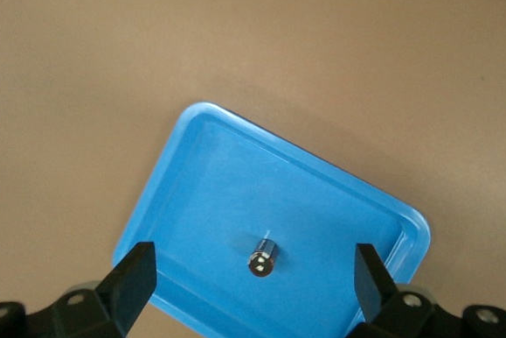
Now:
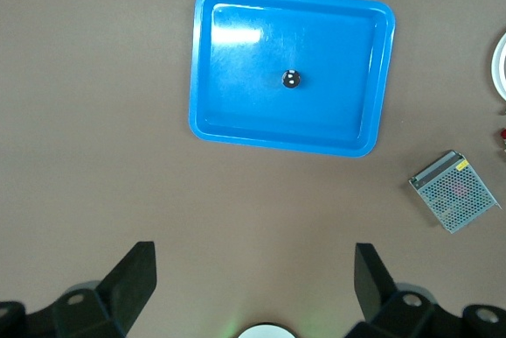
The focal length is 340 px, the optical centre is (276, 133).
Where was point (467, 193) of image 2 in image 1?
out of view
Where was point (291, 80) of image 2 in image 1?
[261, 265]
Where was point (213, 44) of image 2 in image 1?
[187, 168]
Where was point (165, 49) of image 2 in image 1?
[128, 149]
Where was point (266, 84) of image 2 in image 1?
[234, 245]
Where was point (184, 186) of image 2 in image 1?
hidden
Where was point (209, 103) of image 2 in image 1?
[153, 237]
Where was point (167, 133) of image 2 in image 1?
[88, 250]
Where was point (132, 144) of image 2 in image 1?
[40, 244]
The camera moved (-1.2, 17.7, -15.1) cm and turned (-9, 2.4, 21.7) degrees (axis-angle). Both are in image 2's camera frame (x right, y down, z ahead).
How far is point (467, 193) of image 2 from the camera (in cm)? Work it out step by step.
Match in image 1: out of view, so can't triangulate
Depth by eye ~ 59.7 cm
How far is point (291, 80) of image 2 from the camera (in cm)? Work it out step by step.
Match in image 1: (261, 265)
Lens distortion: small
With the camera's turn undone = (261, 265) rotated by (9, -2.4, -21.7) degrees = (286, 207)
Disparity in y = 207 - 80 = 127 px
Pixels from centre = 207 - 133 = 74 px
Depth = (focal length * move down - pixels from centre * move ahead) / disparity = (340 * 17.7 - 74 * (-15.1)) / 127 = (6018 - (-1117.4)) / 127 = 7135.4 / 127 = 56.2 cm
